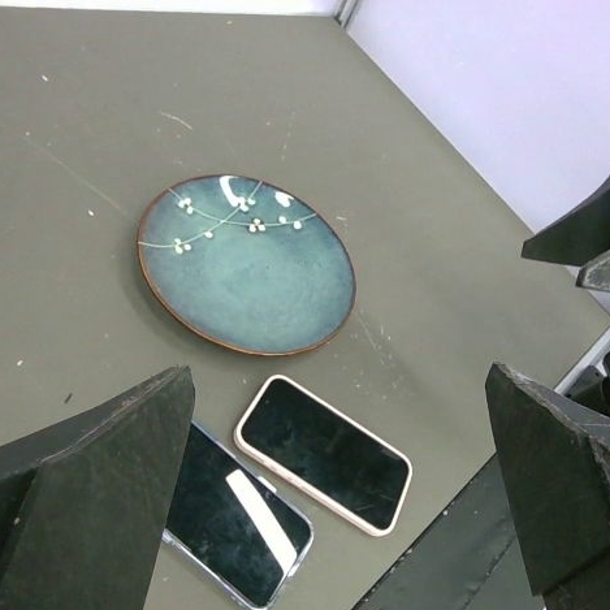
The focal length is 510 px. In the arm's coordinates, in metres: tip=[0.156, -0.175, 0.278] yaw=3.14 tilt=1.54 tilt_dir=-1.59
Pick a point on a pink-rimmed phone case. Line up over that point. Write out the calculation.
Pink-rimmed phone case: pixel (324, 453)
Spot straight below the gripper: (177, 562)
Offset right in the picture ≈ 0.100 m
Offset up in the picture ≈ 0.090 m
Picture right, in the arm's axes = (cos(yaw), sin(yaw)) = (cos(3.14), sin(3.14)) = (-1.000, 0.002)
Picture up, in the arm's axes = (-sin(yaw), cos(yaw)) = (-0.002, -1.000)
Move = offset right × picture right + offset up × picture up = 0.100 × (-1.000, 0.002) + 0.090 × (-0.002, -1.000) = (-0.100, -0.090) m
Goal = tip + move = (0.156, -0.175) + (-0.100, -0.090) = (0.056, -0.265) m
Length of the move = √((-0.100)² + (-0.090)²) = 0.135 m
Lined up before the move (within 0.02 m)? 0.135 ≥ 0.02, so no
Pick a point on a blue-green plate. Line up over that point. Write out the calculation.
Blue-green plate: pixel (247, 264)
Spot straight below the gripper: (177, 562)
Offset right in the picture ≈ 0.013 m
Offset up in the picture ≈ 0.264 m
Picture right, in the arm's axes = (cos(yaw), sin(yaw)) = (cos(3.14), sin(3.14)) = (-1.000, 0.002)
Picture up, in the arm's axes = (-sin(yaw), cos(yaw)) = (-0.002, -1.000)
Move = offset right × picture right + offset up × picture up = 0.013 × (-1.000, 0.002) + 0.264 × (-0.002, -1.000) = (-0.014, -0.264) m
Goal = tip + move = (0.156, -0.175) + (-0.014, -0.264) = (0.142, -0.439) m
Length of the move = √((-0.014)² + (-0.264)²) = 0.264 m
Lined up before the move (within 0.02 m)? 0.264 ≥ 0.02, so no
